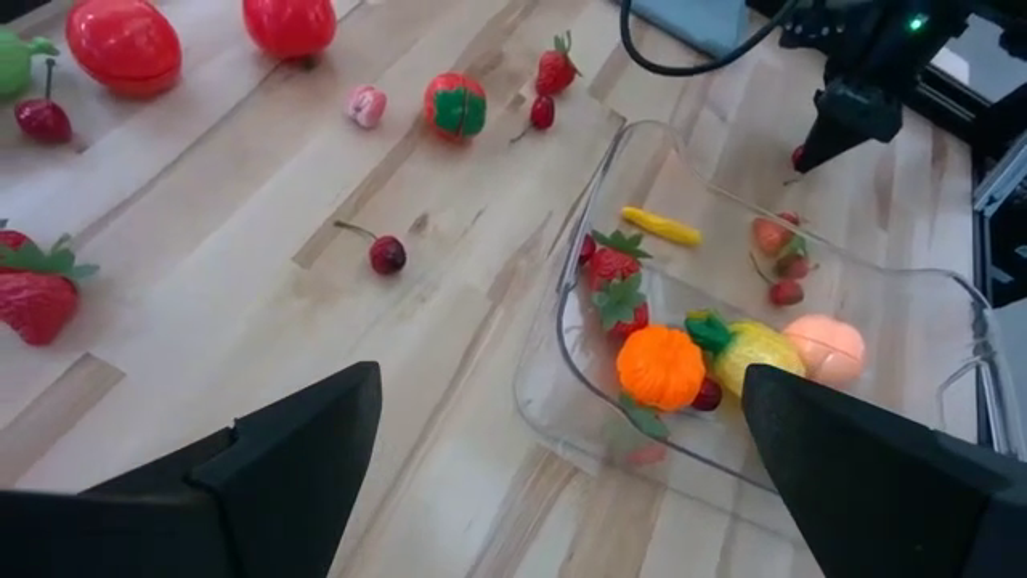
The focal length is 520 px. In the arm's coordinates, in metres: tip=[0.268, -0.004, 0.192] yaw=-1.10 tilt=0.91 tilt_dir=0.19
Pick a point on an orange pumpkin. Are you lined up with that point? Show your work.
Orange pumpkin: at (661, 370)
Where the gripper would land if lowered straight down: (416, 506)
Offset right in the image ≈ 0.128 m
Offset up in the image ≈ 0.072 m
Image right, in the arm's axes = (cos(yaw), sin(yaw)) = (cos(-1.10), sin(-1.10)) = (0.454, -0.891)
Image up, in the arm's axes = (-sin(yaw), cos(yaw)) = (0.891, 0.454)
Move = offset right × image right + offset up × image up = 0.128 × (0.454, -0.891) + 0.072 × (0.891, 0.454) = (0.122, -0.081) m
Target = tip + move = (0.268, -0.004) + (0.122, -0.081) = (0.390, -0.085) m
Distance to move = √(0.122² + (-0.081)²) = 0.146 m
Lined up (within 0.02 m)? 0.146 ≥ 0.02, so no
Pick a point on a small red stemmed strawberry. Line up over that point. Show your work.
Small red stemmed strawberry: at (40, 275)
Where the gripper would land if lowered straight down: (416, 506)
Offset right in the image ≈ -0.190 m
Offset up in the image ≈ 0.091 m
Image right, in the arm's axes = (cos(yaw), sin(yaw)) = (cos(-1.10), sin(-1.10)) = (0.454, -0.891)
Image up, in the arm's axes = (-sin(yaw), cos(yaw)) = (0.891, 0.454)
Move = offset right × image right + offset up × image up = -0.190 × (0.454, -0.891) + 0.091 × (0.891, 0.454) = (-0.005, 0.211) m
Target = tip + move = (0.268, -0.004) + (-0.005, 0.211) = (0.263, 0.207) m
Distance to move = √((-0.005)² + 0.211²) = 0.211 m
Lined up before moving (within 0.02 m)? 0.211 ≥ 0.02, so no
